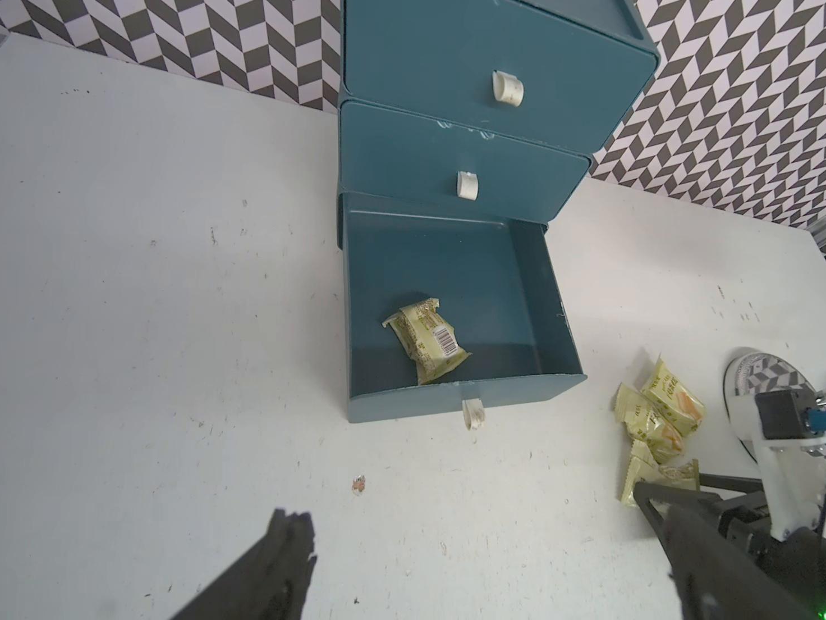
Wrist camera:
- Along the tool's up/down axis, how far is the dark teal chest at 482,46 from the gripper's pointing line? Answer in a sentence.
- Go 11.4 centimetres up.
- For this image, determine the depth of the dark teal chest at 482,46. Answer in a sentence.
- It's about 21.9 centimetres away.
- How far left or right of the fingertips is the dark teal chest at 482,46? Tell me briefly.
- Something like 1.1 centimetres right.
- What distance separates the bottom drawer at 546,308 from the camera? Tell me briefly.
- Maybe 36.6 centimetres.
